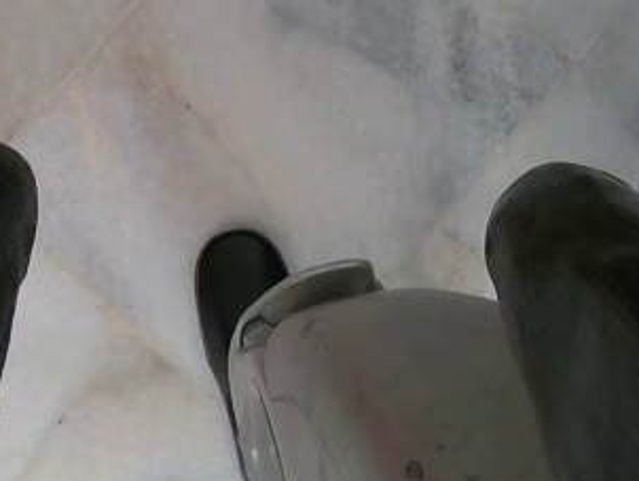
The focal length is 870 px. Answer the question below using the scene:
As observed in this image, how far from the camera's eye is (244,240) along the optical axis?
625 millimetres

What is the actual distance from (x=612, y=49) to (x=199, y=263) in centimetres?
34.0

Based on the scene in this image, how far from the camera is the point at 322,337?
0.230 metres

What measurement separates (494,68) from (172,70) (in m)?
0.236

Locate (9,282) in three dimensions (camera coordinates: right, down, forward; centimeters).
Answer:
(-3.4, 0.5, 9.1)

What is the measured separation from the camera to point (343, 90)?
0.636 meters

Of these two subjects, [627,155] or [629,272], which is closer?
[629,272]

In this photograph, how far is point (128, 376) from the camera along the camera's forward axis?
632 mm

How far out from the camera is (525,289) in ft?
0.315

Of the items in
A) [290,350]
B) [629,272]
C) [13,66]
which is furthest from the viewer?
[13,66]

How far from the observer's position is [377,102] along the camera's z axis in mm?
640

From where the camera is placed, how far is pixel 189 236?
63.1cm

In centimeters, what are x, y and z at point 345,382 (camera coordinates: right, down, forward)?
(0.5, 3.1, 19.5)

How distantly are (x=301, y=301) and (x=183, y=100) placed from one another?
34.1 cm

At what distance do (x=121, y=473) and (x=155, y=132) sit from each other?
0.825 ft

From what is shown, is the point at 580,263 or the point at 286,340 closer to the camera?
the point at 580,263

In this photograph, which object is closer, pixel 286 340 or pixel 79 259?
pixel 286 340

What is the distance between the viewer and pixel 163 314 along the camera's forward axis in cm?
63.3

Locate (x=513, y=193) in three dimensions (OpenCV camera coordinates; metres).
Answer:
(0.023, -0.006, 0.107)

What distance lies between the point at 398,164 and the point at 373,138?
26mm

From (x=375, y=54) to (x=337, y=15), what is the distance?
0.129ft

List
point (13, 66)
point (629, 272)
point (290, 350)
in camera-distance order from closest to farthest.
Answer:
point (629, 272) < point (290, 350) < point (13, 66)

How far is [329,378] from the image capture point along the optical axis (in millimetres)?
207
